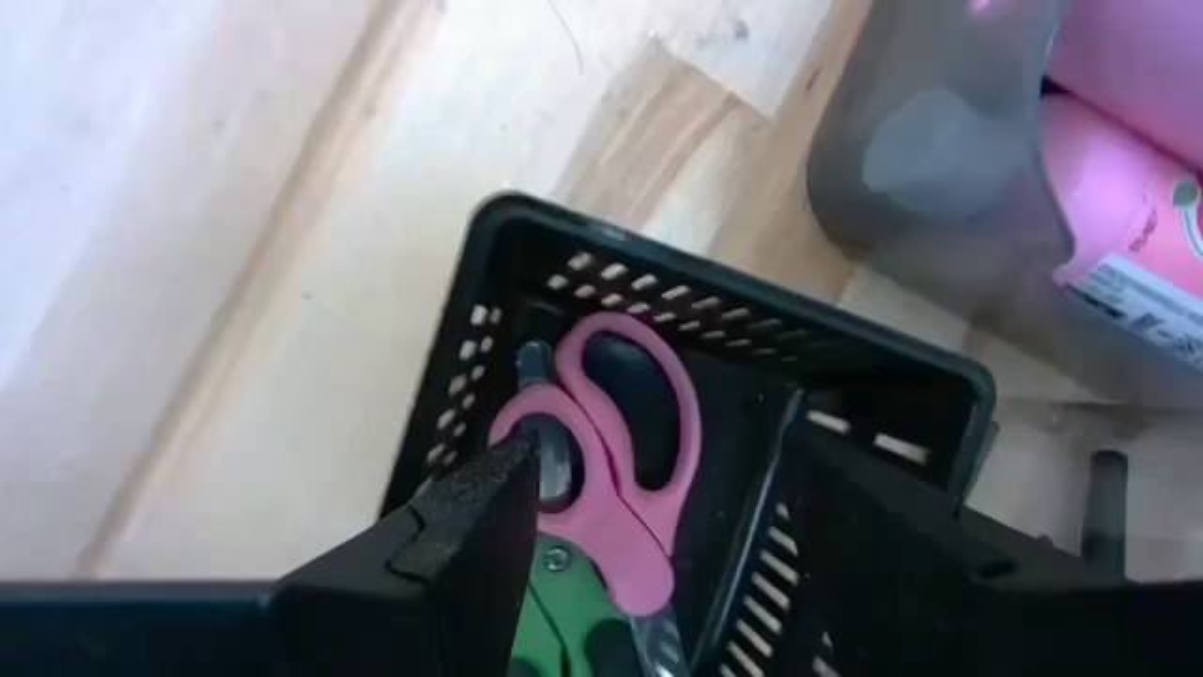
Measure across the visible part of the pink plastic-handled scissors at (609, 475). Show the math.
Real span ≈ 4.8 cm
Edge pixels: (552, 533), (695, 391)
Span in pixels = √((695 - 552)² + (533 - 391)²) = 202 px
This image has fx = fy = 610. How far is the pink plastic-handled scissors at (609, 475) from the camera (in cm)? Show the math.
Depth = focal length · real span / span in pixels = 610 · 4.8 / 202 = 14.5 cm
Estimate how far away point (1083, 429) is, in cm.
19.8
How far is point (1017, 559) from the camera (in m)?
0.061
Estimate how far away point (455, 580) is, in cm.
6.4
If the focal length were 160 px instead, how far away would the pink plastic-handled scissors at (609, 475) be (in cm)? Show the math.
Depth = focal length · real span / span in pixels = 160 · 4.8 / 202 = 3.8 cm
